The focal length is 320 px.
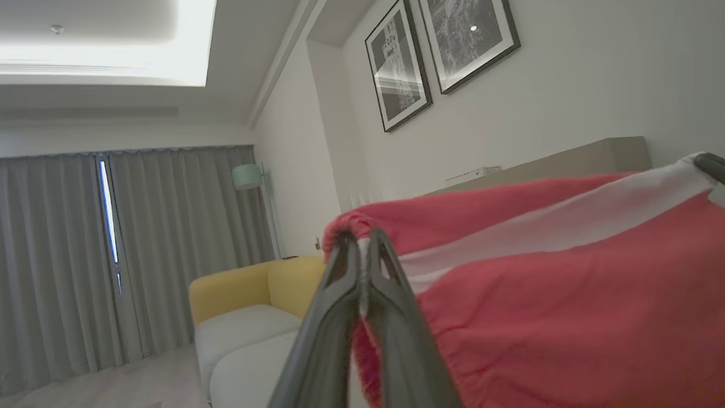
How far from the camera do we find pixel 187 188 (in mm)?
3392

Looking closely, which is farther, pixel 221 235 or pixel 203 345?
pixel 221 235

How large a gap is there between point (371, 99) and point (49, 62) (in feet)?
8.21

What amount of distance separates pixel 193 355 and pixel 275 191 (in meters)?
1.66

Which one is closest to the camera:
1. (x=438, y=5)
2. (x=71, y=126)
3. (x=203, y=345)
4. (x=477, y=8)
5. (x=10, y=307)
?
(x=477, y=8)

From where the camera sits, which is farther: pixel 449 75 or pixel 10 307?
pixel 10 307

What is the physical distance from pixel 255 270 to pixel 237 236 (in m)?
0.95

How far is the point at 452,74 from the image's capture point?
4.894 feet

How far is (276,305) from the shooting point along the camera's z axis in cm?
247.3

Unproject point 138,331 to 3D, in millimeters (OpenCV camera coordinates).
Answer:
(-2121, 1211, 2908)

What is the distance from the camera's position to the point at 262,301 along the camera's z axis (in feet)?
8.74

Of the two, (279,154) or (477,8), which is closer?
(477,8)

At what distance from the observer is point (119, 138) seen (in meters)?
3.14

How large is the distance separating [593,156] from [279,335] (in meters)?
1.47

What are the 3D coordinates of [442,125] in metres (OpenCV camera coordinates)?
(0.407, -0.397, 1.627)

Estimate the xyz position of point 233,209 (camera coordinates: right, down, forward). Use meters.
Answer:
(-1.456, 0.064, 3.580)

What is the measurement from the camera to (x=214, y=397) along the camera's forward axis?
1.14 meters

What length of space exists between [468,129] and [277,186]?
2201 millimetres

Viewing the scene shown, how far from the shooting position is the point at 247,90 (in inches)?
121.93

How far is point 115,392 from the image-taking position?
2.09m

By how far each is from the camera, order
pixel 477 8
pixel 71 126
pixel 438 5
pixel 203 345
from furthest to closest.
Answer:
pixel 71 126, pixel 203 345, pixel 438 5, pixel 477 8

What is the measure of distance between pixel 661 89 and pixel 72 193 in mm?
4118

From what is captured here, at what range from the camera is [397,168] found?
197.8 cm
